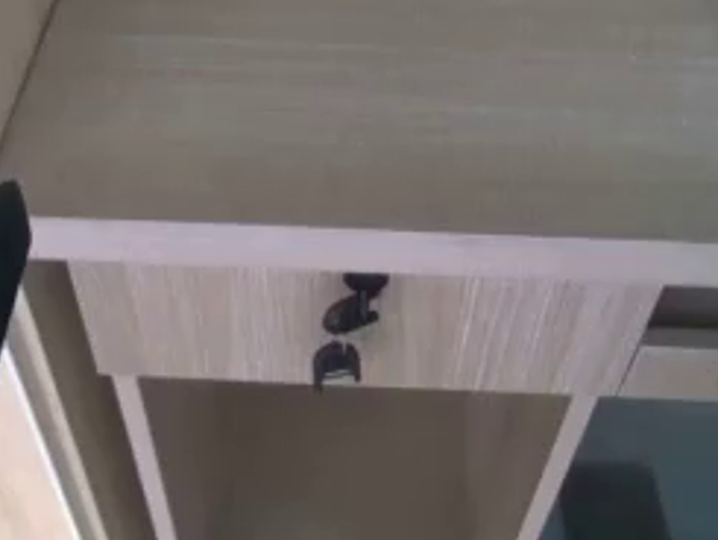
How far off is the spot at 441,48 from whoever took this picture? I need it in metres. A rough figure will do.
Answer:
It's about 0.48 metres away.
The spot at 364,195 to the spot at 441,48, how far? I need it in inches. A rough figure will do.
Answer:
Somewhere around 4 inches.
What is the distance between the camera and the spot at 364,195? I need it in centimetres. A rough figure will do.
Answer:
The spot at 364,195 sits about 42 centimetres away.
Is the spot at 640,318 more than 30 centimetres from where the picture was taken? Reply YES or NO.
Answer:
YES
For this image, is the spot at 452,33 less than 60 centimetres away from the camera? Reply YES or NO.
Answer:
YES
